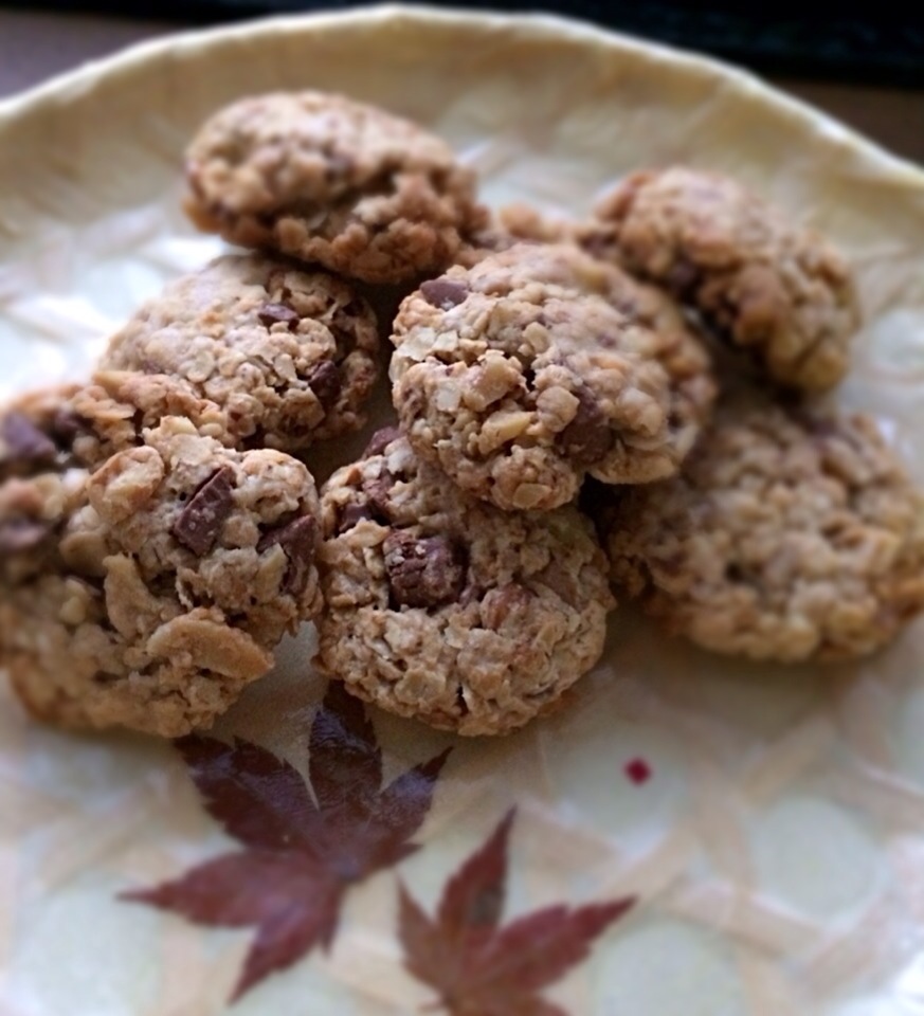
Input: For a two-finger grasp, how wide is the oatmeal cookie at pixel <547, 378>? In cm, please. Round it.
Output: 5 cm.
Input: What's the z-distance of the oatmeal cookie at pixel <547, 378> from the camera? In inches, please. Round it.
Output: 11 in.
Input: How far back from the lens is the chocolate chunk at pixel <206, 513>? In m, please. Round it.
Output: 0.26 m.
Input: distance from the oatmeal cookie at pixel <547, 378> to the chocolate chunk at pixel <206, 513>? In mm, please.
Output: 60 mm.
